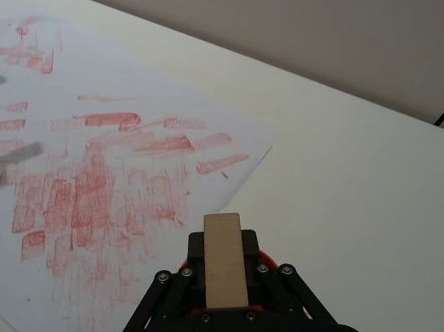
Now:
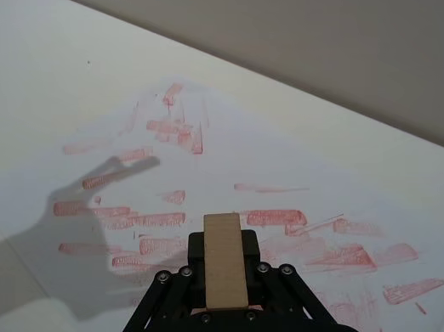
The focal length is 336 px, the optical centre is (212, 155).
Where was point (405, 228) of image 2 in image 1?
[225, 121]
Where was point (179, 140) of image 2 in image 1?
[29, 63]
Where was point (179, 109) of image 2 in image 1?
[33, 38]
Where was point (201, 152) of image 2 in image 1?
[50, 72]
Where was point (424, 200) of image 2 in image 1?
[244, 101]
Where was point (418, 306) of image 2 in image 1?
[223, 173]
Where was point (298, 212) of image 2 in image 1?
[134, 114]
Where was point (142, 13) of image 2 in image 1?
out of view
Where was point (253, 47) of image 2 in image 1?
out of view
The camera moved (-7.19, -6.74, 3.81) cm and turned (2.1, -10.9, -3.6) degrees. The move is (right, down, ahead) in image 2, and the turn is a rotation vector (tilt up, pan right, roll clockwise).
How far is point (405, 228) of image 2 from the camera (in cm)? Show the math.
Match in image 1: (225, 121)
Lens distortion: small
Corrected for the turn = (225, 121) rotated by (-2.1, 10.9, 3.6) degrees = (292, 136)
Parallax in x = 292 - 405 = -113 px
Pixels from centre = 292 - 212 = 80 px
Depth = (focal length * move right - pixels from centre * move ahead) / parallax = (336 * (-7.19) - 80 * 3.81) / (-113) = (-2415.84 - 304.8) / (-113) = -2720.64 / (-113) = 24.1 cm
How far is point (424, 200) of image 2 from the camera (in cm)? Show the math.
Match in image 1: (244, 101)
Lens distortion: small
Corrected for the turn = (244, 101) rotated by (-2.1, 10.9, 3.6) degrees = (313, 116)
Parallax in x = 313 - 424 = -111 px
Pixels from centre = 313 - 212 = 101 px
Depth = (focal length * move right - pixels from centre * move ahead) / parallax = (336 * (-7.19) - 101 * 3.81) / (-111) = (-2415.84 - 384.81) / (-111) = -2800.65 / (-111) = 25.2 cm
